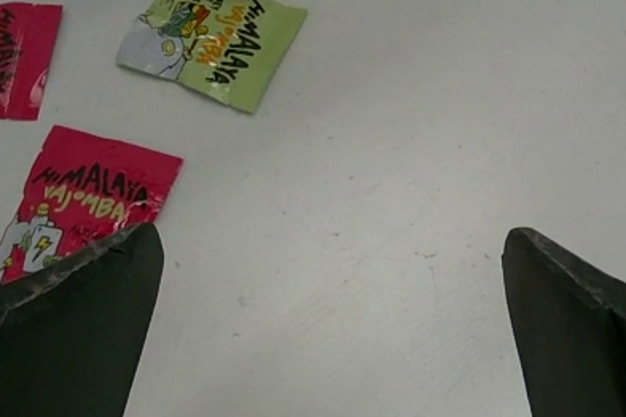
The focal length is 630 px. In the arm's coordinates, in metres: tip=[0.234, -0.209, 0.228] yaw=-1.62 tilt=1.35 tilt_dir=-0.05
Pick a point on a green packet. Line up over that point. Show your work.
Green packet: at (209, 37)
Going straight down, the gripper lands at: (334, 375)
Error right in the image ≈ -0.089 m
Error up in the image ≈ 0.213 m
Image right, in the arm's axes = (cos(yaw), sin(yaw)) = (cos(-1.62), sin(-1.62)) = (-0.049, -0.999)
Image up, in the arm's axes = (-sin(yaw), cos(yaw)) = (0.999, -0.049)
Move = error right × image right + error up × image up = -0.089 × (-0.049, -0.999) + 0.213 × (0.999, -0.049) = (0.217, 0.078) m
Goal = tip + move = (0.234, -0.209) + (0.217, 0.078) = (0.451, -0.131) m
Distance to move = √(0.217² + 0.078²) = 0.231 m
Lined up already (within 0.02 m)? 0.231 ≥ 0.02, so no
